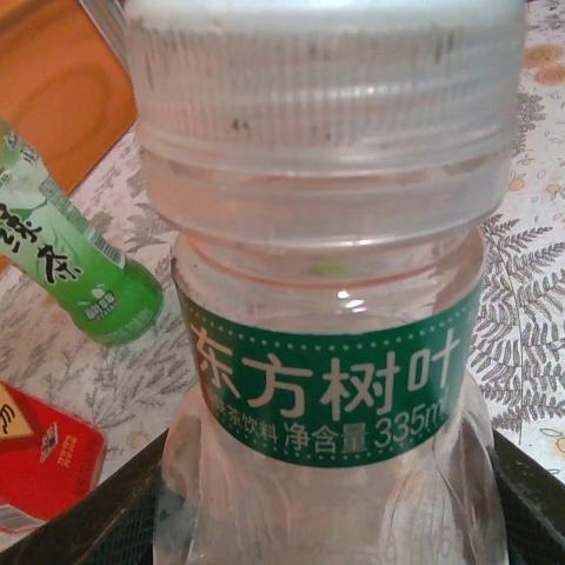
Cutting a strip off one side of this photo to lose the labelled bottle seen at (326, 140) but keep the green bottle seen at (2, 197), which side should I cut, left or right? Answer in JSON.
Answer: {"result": "right"}
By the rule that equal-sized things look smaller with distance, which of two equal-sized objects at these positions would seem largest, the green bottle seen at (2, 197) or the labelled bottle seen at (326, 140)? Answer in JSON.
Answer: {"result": "the labelled bottle"}
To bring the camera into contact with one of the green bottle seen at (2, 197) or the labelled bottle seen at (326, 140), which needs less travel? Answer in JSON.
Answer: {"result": "the labelled bottle"}
